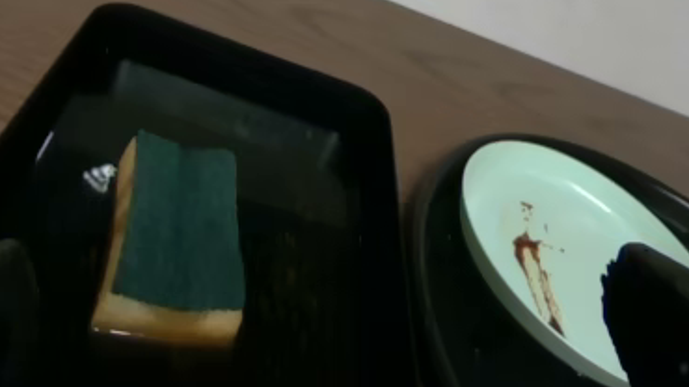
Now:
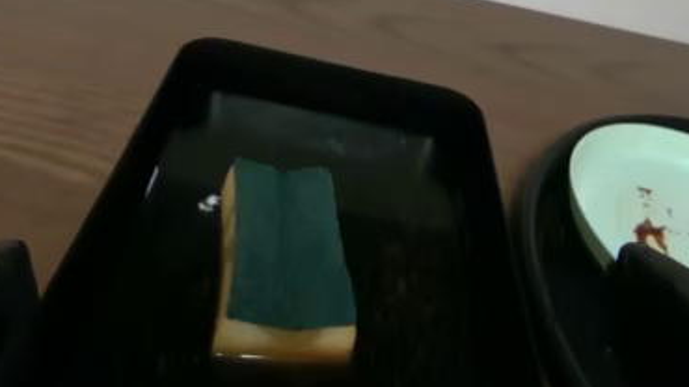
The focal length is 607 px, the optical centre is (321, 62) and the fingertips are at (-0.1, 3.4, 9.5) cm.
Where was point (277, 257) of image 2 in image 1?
[170, 235]
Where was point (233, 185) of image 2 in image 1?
[133, 157]
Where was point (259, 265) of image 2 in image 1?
[151, 241]
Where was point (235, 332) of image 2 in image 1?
[118, 307]
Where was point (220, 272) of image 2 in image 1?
[109, 245]
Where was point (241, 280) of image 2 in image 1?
[130, 255]
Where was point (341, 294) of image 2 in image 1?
[232, 279]
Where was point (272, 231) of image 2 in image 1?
[169, 209]
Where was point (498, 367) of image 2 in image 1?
[375, 361]
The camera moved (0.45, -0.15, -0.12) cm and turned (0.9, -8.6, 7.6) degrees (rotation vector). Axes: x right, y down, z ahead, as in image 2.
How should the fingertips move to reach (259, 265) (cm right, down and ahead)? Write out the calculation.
Same point in image 1: (151, 241)
Lens distortion: small
With the camera's turn undone = (151, 241) rotated by (-0.9, 8.6, -7.6) degrees = (270, 261)
Shift in x = 270 - 259 = 11 px
Pixels from centre = 270 - 321 = -51 px
Depth = (focal length · move right - pixels from centre · move ahead) / shift = (607 · 0.45 - (-51) · (-0.12)) / 11 = (273.15 - 6.12) / 11 = 267.03 / 11 = 24.3 cm
Right of the camera = (x - centre x) · depth / focal length = (259 - 321) · 24.3 / 607 = -2.5 cm
Down from the camera = (y - centre y) · depth / focal length = (265 - 62) · 24.3 / 607 = 8.1 cm
Offset = (right, down, depth) - fingertips = (-2.5, 8.1, 24.3) - (-0.1, 3.4, 9.5) = (-2.4, 4.7, 14.8) cm
Between the fingers? no
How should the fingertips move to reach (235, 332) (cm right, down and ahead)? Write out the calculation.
Same point in image 1: (118, 307)
Lens distortion: small
With the camera's turn undone = (118, 307) rotated by (-0.9, 8.6, -7.6) degrees = (247, 328)
Shift in x = 247 - 235 = 12 px
Pixels from centre = 247 - 321 = -74 px
Depth = (focal length · move right - pixels from centre · move ahead) / shift = (607 · 0.45 - (-74) · (-0.12)) / 12 = (273.15 - 8.88) / 12 = 264.27 / 12 = 22.0 cm
Right of the camera = (x - centre x) · depth / focal length = (235 - 321) · 22.0 / 607 = -3.1 cm
Down from the camera = (y - centre y) · depth / focal length = (332 - 62) · 22.0 / 607 = 9.8 cm
Offset = (right, down, depth) - fingertips = (-3.1, 9.8, 22.0) - (-0.1, 3.4, 9.5) = (-3.0, 6.4, 12.5) cm
Between the fingers? no
